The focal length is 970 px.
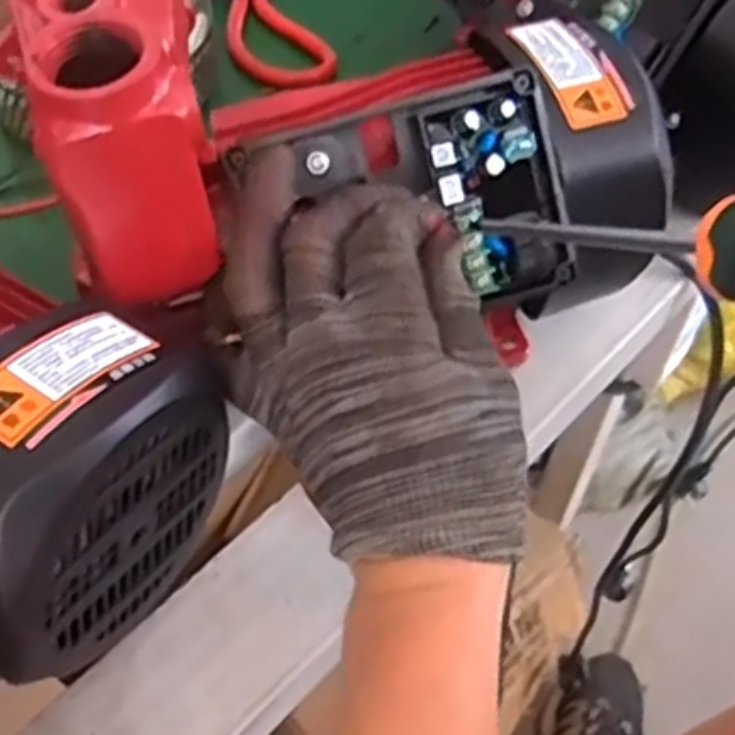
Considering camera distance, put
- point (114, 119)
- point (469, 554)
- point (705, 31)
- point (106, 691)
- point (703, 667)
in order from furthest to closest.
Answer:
point (703, 667) > point (705, 31) > point (106, 691) > point (469, 554) > point (114, 119)

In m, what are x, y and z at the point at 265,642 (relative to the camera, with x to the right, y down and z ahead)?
(-0.042, 0.113, 0.392)

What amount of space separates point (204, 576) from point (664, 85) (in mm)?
320

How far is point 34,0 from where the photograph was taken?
31.9cm

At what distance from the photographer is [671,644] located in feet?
3.971

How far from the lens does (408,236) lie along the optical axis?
0.343 m

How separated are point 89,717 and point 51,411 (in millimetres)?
146

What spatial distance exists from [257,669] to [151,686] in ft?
0.138

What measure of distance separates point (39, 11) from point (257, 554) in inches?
8.87

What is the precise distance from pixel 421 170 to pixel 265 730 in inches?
9.06

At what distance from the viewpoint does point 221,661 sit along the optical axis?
385 millimetres

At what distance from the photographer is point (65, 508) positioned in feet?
0.948

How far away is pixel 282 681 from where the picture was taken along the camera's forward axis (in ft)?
1.267

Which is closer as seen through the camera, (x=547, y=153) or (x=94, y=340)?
(x=94, y=340)

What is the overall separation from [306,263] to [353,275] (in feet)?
0.060

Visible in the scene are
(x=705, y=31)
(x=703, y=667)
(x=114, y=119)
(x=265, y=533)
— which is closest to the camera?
(x=114, y=119)

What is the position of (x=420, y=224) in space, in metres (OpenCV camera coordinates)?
(0.019, -0.052, 0.355)

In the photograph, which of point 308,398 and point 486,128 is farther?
point 486,128

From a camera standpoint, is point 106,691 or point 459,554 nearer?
point 459,554

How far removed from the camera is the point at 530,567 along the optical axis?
0.931 meters

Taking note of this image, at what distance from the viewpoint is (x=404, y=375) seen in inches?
12.32

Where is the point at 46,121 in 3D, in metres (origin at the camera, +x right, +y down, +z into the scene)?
(-0.097, -0.074, 0.292)

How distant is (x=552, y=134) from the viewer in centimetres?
38.7
